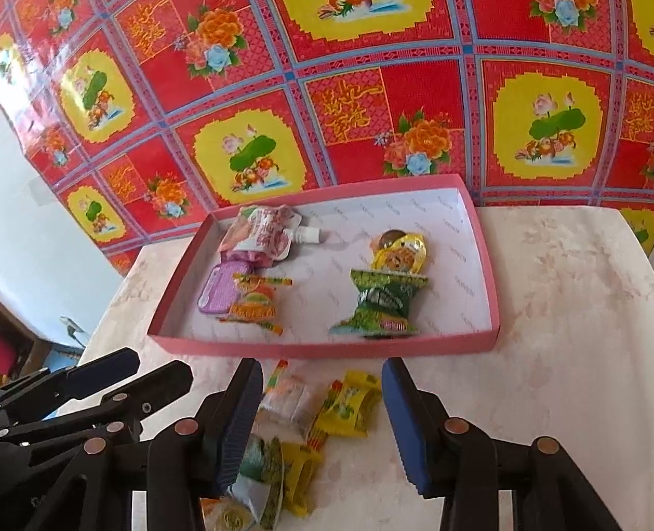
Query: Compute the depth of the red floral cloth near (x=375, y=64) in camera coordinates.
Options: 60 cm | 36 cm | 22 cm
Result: 22 cm
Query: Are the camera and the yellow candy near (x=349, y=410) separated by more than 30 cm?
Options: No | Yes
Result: No
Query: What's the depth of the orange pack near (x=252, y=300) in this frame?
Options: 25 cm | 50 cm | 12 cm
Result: 25 cm
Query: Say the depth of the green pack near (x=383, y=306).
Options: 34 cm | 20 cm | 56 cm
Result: 20 cm
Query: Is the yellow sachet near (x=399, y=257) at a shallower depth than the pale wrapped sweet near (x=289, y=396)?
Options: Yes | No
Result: No
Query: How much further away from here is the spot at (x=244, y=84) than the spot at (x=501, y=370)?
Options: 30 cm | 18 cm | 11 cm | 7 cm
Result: 7 cm
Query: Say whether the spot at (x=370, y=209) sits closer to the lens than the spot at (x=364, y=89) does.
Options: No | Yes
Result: No
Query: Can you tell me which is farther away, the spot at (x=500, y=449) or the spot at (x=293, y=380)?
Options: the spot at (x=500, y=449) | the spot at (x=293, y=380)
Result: the spot at (x=293, y=380)
